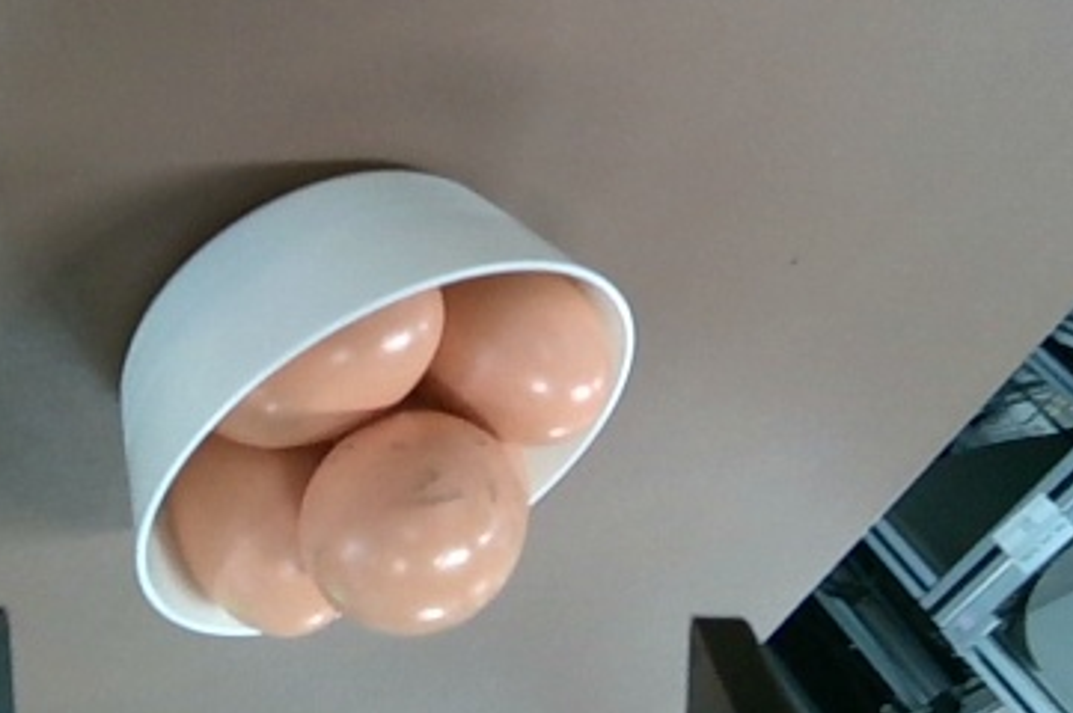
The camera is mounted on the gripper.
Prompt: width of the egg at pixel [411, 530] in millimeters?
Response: 43

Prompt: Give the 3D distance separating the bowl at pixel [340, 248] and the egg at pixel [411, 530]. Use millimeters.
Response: 55

